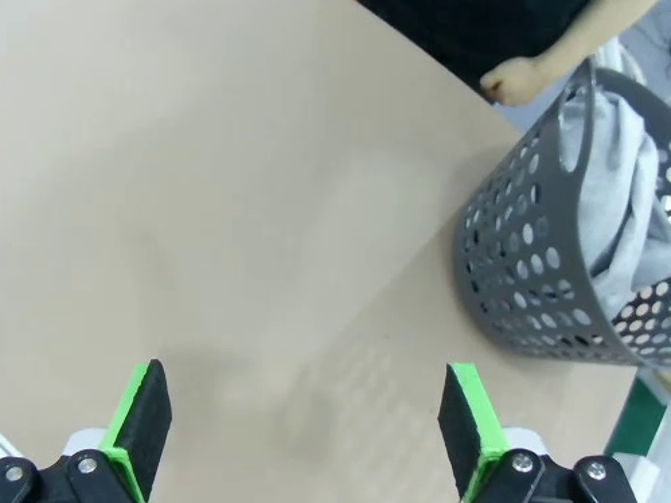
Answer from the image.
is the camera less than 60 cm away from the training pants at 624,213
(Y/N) Y
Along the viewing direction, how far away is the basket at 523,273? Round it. 35 cm
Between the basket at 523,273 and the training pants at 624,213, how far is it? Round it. 9 cm
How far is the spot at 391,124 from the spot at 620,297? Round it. 29 cm
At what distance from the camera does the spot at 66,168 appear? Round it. 40 cm
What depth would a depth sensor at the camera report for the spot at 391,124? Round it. 50 cm
